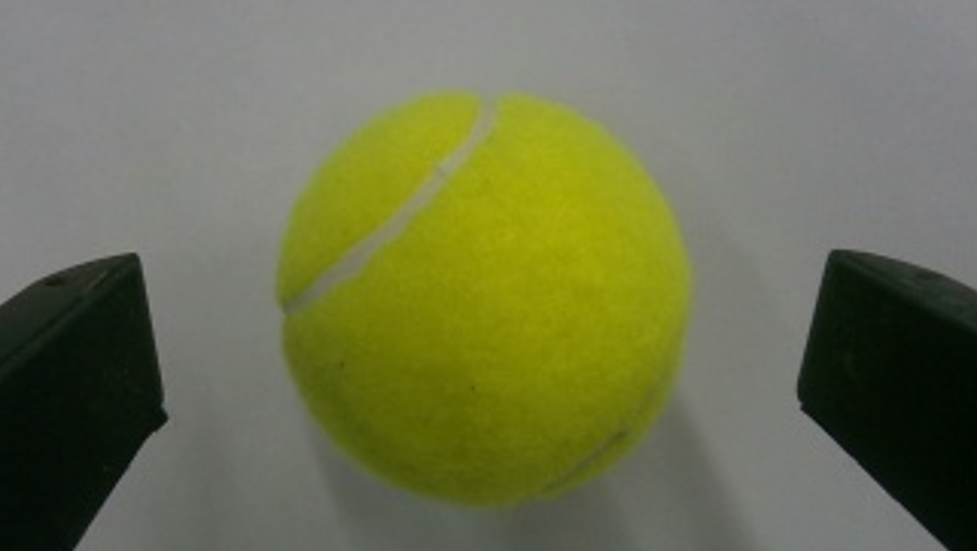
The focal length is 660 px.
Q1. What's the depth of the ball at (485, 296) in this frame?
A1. 80 mm

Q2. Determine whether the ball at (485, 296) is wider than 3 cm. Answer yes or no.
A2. yes

